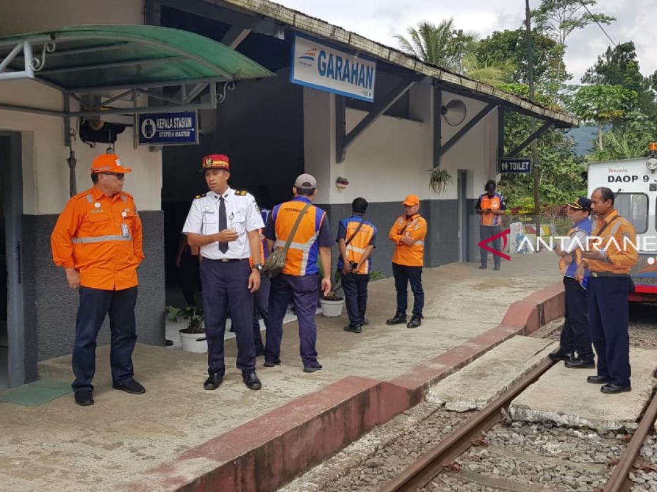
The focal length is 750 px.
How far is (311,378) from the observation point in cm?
671

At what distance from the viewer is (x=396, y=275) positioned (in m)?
10.1

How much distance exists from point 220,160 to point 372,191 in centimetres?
784

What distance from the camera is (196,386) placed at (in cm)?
631

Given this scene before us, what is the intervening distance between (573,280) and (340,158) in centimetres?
528

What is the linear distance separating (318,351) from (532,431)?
269 cm

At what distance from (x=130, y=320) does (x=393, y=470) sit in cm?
235

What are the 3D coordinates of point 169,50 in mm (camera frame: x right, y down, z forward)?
(-1190, -1458, 5578)

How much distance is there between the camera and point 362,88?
10173 mm

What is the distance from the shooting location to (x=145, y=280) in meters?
7.86

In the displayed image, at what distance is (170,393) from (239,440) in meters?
1.39

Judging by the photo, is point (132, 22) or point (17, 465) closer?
point (17, 465)

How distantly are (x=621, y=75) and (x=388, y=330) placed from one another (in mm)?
37534

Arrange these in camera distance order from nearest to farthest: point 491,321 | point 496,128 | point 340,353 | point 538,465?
point 538,465
point 340,353
point 491,321
point 496,128

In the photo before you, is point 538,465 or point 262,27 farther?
point 262,27

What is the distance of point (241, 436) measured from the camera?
4.92 m

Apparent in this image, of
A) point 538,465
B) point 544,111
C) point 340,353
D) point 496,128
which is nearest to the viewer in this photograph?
point 538,465

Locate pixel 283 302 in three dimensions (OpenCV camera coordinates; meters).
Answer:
(-0.42, 0.53, 6.93)

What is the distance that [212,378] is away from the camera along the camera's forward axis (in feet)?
20.5

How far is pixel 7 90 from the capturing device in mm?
6291

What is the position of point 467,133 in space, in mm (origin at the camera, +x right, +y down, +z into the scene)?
(3194, -2595, 17291)

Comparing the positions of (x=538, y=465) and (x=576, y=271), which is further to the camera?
(x=576, y=271)

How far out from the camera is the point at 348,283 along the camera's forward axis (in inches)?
378
